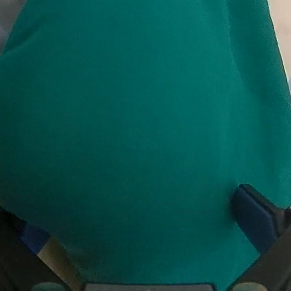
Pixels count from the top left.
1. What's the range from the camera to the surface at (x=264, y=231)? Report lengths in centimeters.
Approximately 11.6 centimeters
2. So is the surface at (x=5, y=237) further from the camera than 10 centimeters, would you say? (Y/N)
N
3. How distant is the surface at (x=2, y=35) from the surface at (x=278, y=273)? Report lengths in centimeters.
Approximately 14.2 centimeters
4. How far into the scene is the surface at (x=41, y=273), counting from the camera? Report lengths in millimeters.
Approximately 70 millimeters
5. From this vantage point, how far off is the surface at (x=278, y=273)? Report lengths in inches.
Approximately 2.7 inches
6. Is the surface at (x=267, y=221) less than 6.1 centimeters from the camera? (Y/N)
N
